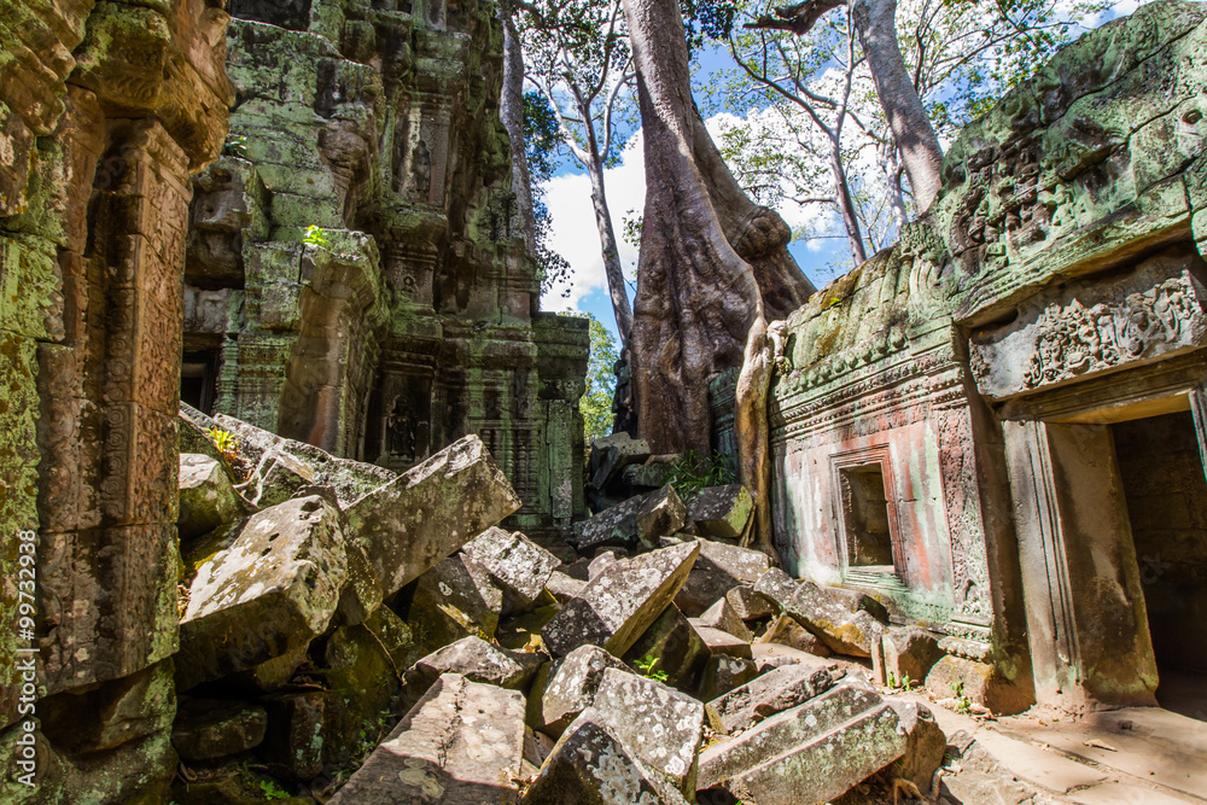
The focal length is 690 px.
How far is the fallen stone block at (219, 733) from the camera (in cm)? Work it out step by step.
Opposite edges: (172, 729), (266, 729)
Actual span: about 27.3 cm
Span in pixels = 266 - 172 = 94 px
Distance from the camera = focal length * actual span / span in pixels = 690 * 27.3 / 94 = 200.4 cm
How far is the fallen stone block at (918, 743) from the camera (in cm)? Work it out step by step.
Opposite edges: (918, 702), (921, 791)
Actual span: about 36.6 cm
Span in pixels = sqrt((921 - 918)^2 + (791 - 702)^2) = 89 px
Distance from the camera = focal length * actual span / span in pixels = 690 * 36.6 / 89 = 283.8 cm
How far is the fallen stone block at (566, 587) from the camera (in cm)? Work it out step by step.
Opposite edges: (546, 582), (578, 593)
Actual span: about 23.0 cm
Span in pixels = sqrt((578 - 546)^2 + (593 - 582)^2) = 34 px
Distance from the camera = focal length * actual span / span in pixels = 690 * 23.0 / 34 = 466.8 cm
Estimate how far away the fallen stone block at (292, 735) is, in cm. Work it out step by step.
Opposite edges: (294, 693), (293, 778)
Actual span: about 26.5 cm
Span in pixels = sqrt((294 - 293)^2 + (778 - 693)^2) = 85 px
Distance from the camera = focal length * actual span / span in pixels = 690 * 26.5 / 85 = 215.1 cm
